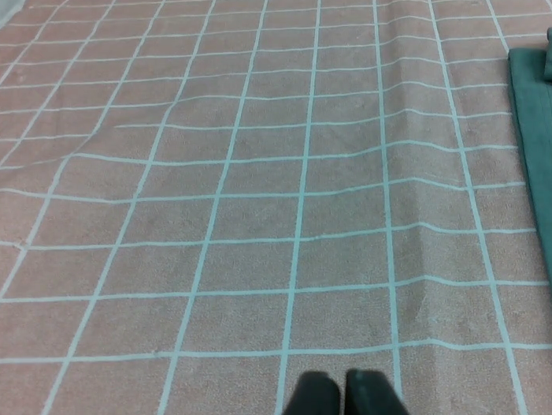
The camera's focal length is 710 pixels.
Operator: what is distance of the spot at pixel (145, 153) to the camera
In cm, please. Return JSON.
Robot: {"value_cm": 44.8}
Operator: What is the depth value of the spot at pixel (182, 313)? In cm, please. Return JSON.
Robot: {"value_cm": 32.9}
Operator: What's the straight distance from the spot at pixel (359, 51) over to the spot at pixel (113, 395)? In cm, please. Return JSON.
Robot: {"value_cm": 34.5}
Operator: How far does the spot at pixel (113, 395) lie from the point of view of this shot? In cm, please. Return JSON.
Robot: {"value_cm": 29.3}
